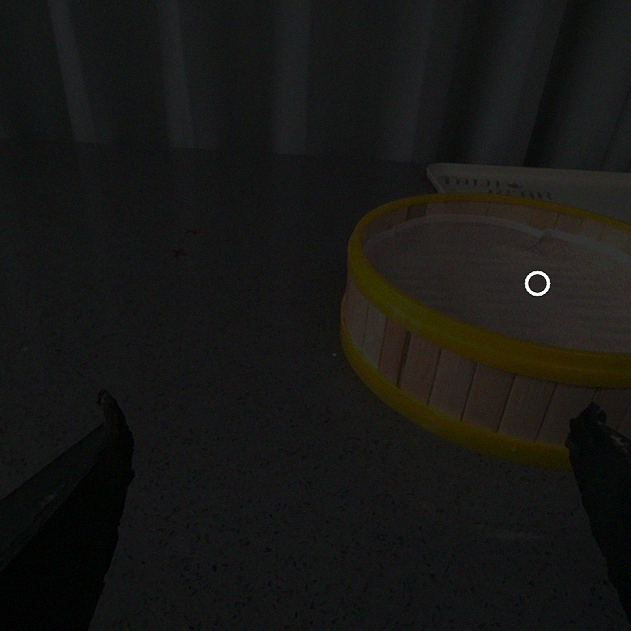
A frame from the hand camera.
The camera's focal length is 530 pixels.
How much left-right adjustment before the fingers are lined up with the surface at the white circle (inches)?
Right: 6.2 inches
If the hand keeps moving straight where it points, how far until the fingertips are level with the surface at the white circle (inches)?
Around 10.0 inches
